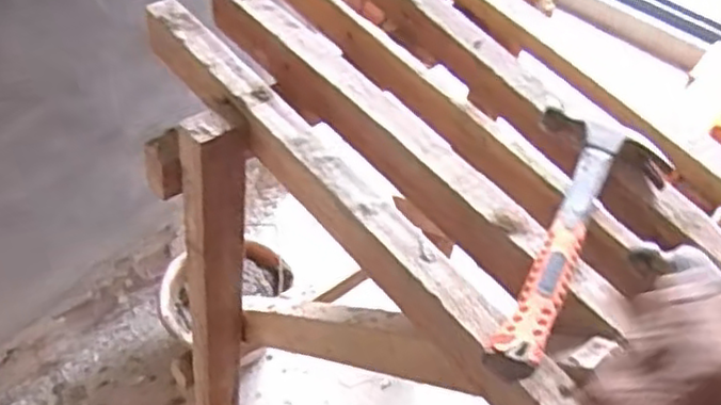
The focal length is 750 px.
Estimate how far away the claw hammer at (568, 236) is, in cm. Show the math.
Opposite edges: (640, 141), (485, 364)
True span across the view ≈ 23.2 cm
Span in the image = √((640 − 485)² + (364 − 141)²) = 272 px
Distance from the camera = focal length × true span / span in the image = 750 × 23.2 / 272 = 64.0 cm
